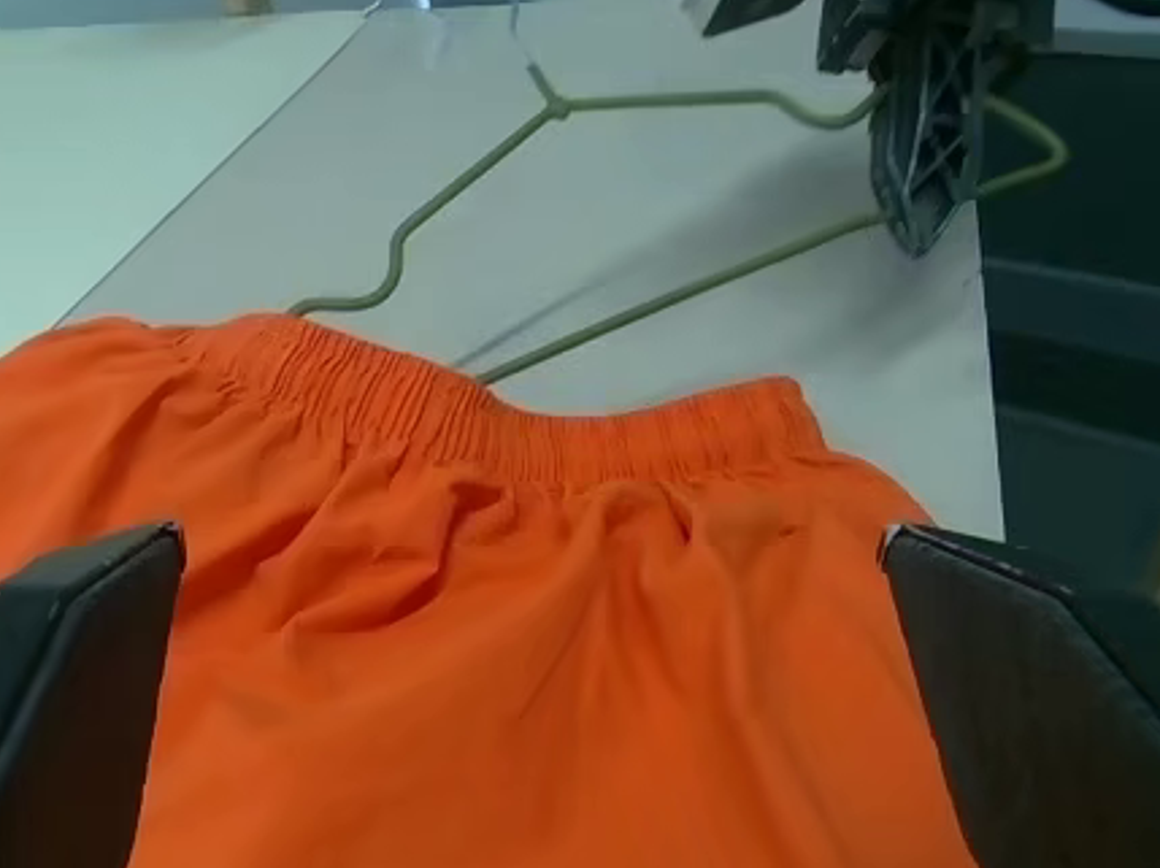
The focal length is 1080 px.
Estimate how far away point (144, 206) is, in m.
0.600
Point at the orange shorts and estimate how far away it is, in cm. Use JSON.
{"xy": [550, 785], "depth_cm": 25.2}
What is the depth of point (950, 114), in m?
0.354
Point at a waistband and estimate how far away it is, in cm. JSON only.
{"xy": [382, 396], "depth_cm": 35.1}
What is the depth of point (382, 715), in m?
0.268
